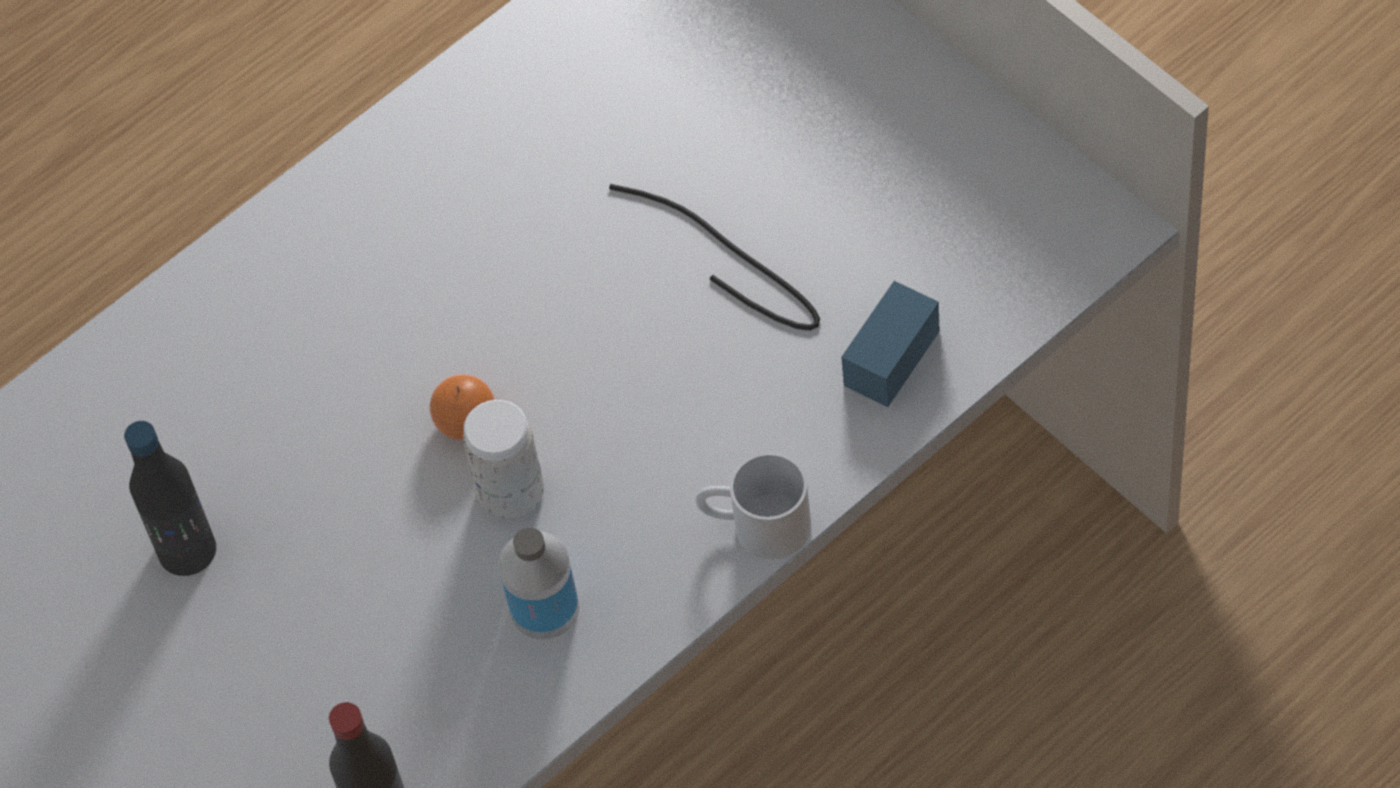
Q: i need the depth for the surface at (625, 729)
Use meters. No need to be exact. Reply in plain English.
A: Judging by eye, the surface at (625, 729) is 4.2 meters from the camera.
Q: If I drew a straight line from the jar at (503, 459) to the block at (890, 343), how long would it be? Use meters. No need to be exact. Reply in plain English.
A: As the crow flies, the jar at (503, 459) to the block at (890, 343) is 0.4 meters.
Q: What's the distance from my viewpoint to the surface at (623, 63)? Use meters. No need to be exact. Reply in plain English.
A: The surface at (623, 63) sits 3.9 meters from the camera.
Q: So how far away from us is the jar at (503, 459) in this picture? Use meters. No need to be exact. Reply in plain English.
A: Judging by eye, the jar at (503, 459) is 3.6 meters from the camera.
